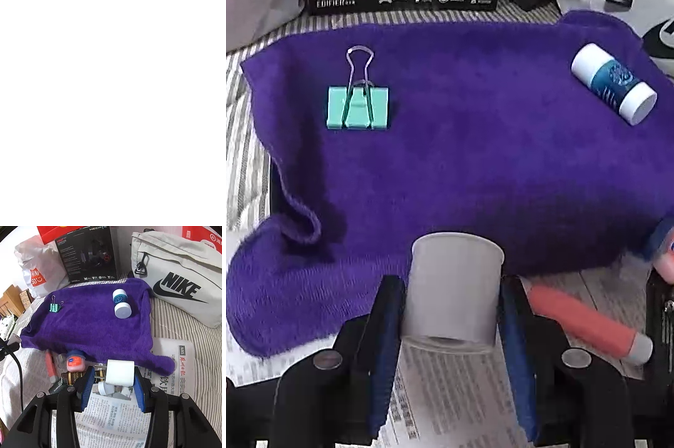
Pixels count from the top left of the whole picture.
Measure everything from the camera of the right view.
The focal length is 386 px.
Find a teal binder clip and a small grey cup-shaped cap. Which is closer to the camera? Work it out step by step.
Teal binder clip: pixel (356, 108), depth: about 24.9 cm
Small grey cup-shaped cap: pixel (453, 291), depth: about 10.2 cm
Comparison: 10.2 < 24.9
Closer: small grey cup-shaped cap
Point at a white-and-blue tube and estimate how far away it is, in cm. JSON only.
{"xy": [613, 83], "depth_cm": 29.1}
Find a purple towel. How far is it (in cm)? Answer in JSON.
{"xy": [486, 142], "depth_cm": 26.1}
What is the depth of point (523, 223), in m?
0.224
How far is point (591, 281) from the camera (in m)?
0.210
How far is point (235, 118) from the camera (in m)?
0.254
